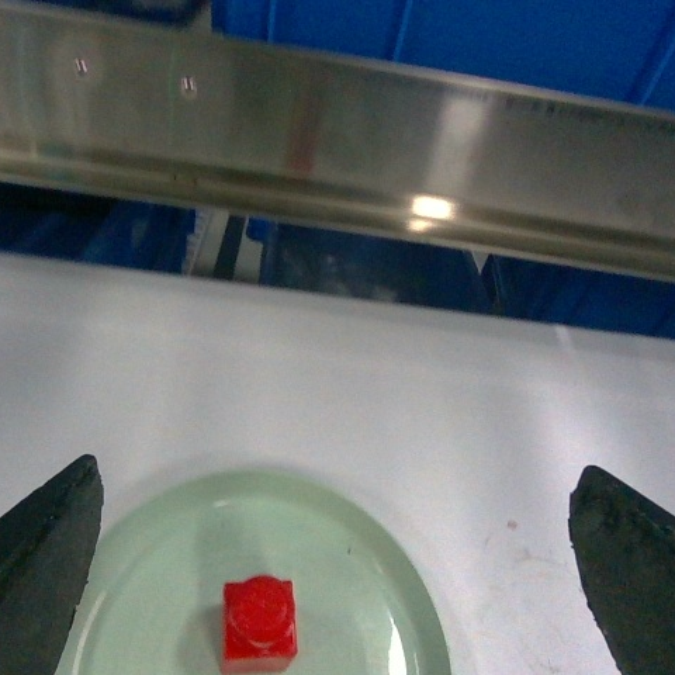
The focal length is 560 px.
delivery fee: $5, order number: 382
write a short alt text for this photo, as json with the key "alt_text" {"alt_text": "a small red block on a pale green plate on a white table, seen between two dark gripper fingers"}
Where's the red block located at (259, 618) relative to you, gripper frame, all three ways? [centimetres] left by 2.1 centimeters, down by 13.8 centimeters and forward by 6.7 centimeters
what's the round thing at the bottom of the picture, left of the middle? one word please plate
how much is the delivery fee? $5
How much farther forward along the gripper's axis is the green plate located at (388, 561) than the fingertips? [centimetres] 12.5 centimeters
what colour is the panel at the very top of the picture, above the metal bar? blue
